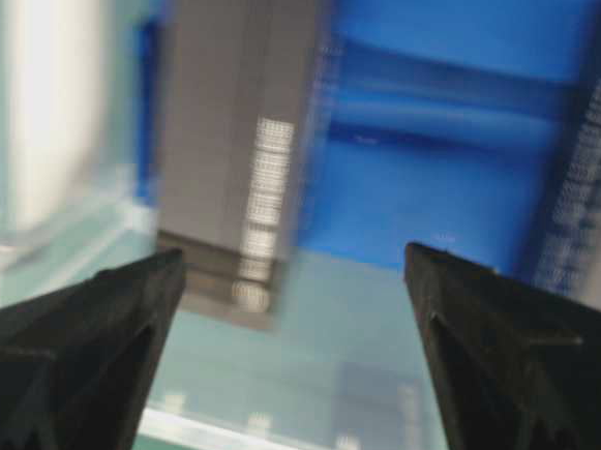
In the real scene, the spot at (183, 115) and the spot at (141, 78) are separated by 79 millimetres, point to point.
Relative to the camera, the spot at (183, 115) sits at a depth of 237 millimetres.
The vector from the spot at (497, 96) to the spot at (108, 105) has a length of 173 millimetres.
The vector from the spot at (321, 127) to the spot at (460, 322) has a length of 215 millimetres.
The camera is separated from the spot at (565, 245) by 252 millimetres.
